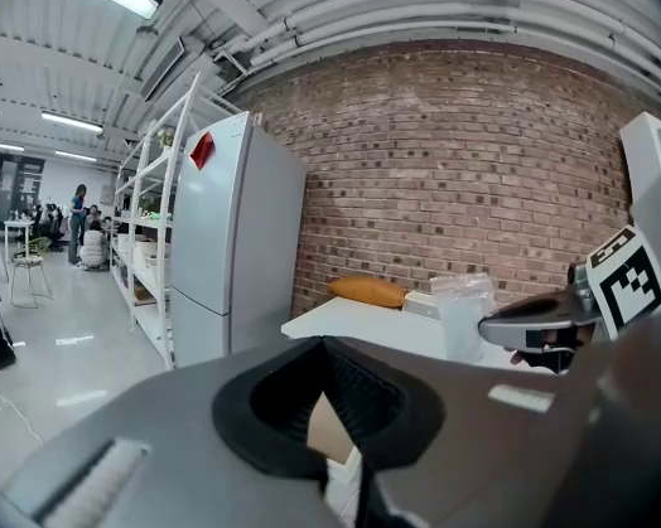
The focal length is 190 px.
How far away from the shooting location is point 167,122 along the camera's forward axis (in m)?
0.969

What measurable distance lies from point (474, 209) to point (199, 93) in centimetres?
174.7

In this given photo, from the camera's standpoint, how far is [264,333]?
978 mm

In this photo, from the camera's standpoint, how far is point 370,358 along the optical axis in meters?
0.084

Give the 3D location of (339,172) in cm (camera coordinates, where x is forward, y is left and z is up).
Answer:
(108.0, -6.1, 56.4)

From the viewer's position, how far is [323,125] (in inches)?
43.21

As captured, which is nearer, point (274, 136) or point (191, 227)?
point (191, 227)

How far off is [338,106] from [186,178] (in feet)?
3.493

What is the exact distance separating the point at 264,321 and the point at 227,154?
824mm

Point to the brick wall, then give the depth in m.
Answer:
[453, 153], 0.814 m

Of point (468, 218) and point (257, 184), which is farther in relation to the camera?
point (468, 218)

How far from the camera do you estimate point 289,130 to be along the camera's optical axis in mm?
1210

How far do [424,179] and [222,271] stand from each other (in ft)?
3.460

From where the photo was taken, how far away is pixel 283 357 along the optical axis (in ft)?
0.273

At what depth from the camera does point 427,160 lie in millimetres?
876

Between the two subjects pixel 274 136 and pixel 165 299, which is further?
pixel 274 136

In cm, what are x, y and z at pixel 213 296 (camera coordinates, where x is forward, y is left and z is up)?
(69.2, 46.8, -14.0)

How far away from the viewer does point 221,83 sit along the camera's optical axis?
129.2 cm
